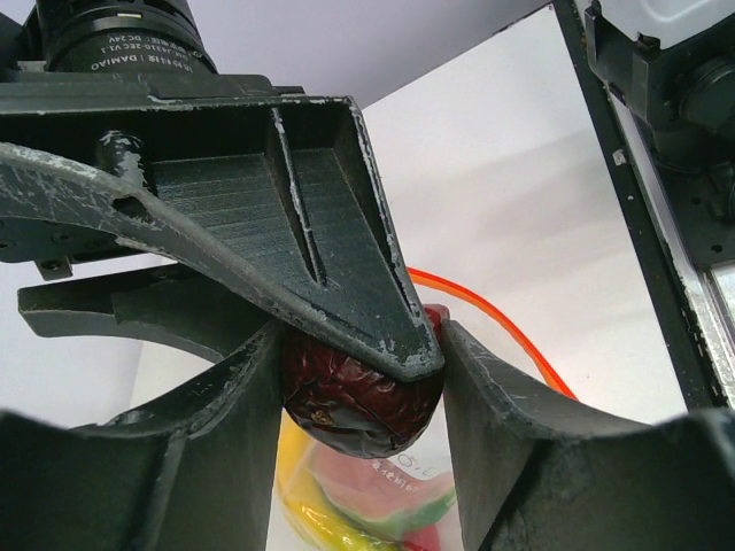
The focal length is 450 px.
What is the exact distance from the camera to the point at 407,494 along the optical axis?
31.5 centimetres

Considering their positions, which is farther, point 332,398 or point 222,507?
point 332,398

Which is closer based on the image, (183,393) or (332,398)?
(183,393)

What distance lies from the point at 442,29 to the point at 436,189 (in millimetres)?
248

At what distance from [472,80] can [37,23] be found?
436 millimetres

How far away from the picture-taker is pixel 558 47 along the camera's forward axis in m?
0.460

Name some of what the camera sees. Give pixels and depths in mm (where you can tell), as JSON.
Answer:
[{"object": "zip-top bag", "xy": [391, 465]}, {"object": "yellow banana", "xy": [310, 505], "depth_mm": 340}]

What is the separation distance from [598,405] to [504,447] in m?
0.285

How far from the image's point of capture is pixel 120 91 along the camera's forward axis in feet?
0.359

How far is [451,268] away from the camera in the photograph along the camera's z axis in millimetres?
435

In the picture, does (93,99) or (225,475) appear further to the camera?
(93,99)

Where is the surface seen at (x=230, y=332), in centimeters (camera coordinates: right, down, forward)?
(-4.6, 1.8, 14.7)

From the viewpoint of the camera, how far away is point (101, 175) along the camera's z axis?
98 millimetres

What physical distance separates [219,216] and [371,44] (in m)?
0.565

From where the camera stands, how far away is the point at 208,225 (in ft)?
0.369

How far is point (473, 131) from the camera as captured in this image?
1.588 feet

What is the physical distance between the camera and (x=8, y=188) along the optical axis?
97 millimetres

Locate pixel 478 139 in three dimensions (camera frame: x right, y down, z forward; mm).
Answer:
(115, -146, 477)
